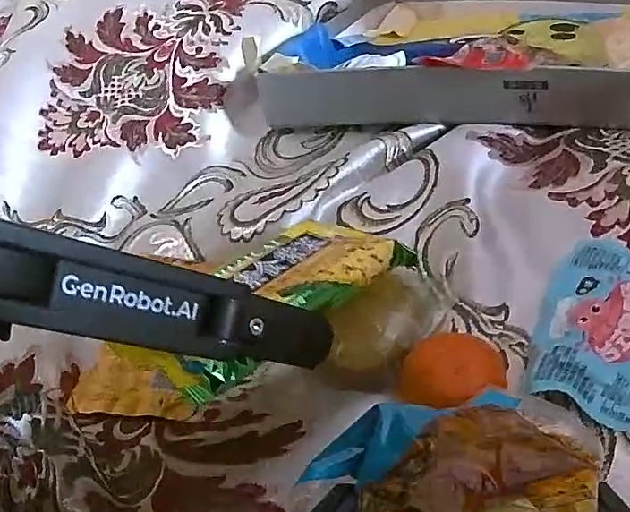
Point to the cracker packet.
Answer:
[331, 264]

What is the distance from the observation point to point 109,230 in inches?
14.81

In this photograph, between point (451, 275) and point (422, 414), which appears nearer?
point (422, 414)

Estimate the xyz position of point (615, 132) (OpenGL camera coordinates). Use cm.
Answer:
(15.5, 6.9, -32.5)

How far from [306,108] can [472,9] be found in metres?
0.246

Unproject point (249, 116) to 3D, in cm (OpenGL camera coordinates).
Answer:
(-4.8, 9.6, -45.8)

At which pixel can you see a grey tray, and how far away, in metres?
(555, 107), 0.333 metres

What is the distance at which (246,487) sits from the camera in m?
0.195

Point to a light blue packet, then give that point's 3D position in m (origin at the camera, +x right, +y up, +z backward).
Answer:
(613,331), at (0.112, -0.028, -0.233)

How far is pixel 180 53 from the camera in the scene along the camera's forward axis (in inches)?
18.48

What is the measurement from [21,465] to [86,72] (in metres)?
0.341

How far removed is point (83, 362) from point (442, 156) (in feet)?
0.652

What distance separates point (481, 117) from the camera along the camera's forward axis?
35.8cm

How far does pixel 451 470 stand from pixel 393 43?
0.465 meters

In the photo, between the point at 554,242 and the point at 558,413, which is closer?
the point at 558,413

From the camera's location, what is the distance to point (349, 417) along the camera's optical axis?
9.14 inches

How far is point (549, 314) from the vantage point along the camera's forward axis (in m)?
0.252

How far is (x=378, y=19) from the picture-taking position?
558 mm

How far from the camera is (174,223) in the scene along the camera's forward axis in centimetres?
35.6

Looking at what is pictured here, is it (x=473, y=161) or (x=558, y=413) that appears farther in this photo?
(x=473, y=161)
